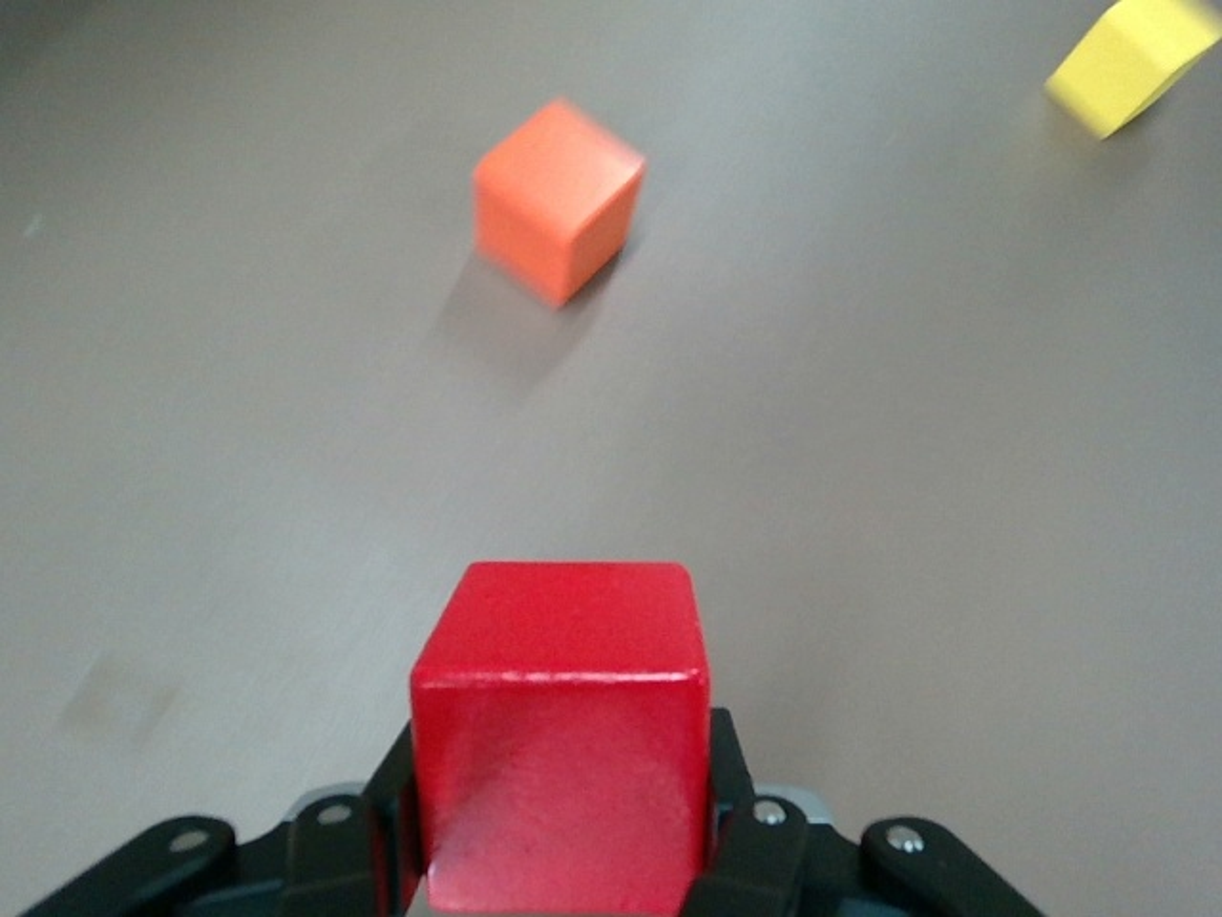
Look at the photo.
Width-wise, the orange cube located at <558, 186> comes in at 6.5 centimeters.
From the lens, the orange cube located at <558, 186> is about 28.8 centimeters away.
The red block located at <562, 673> has a depth from the camera of 12.1 centimeters.
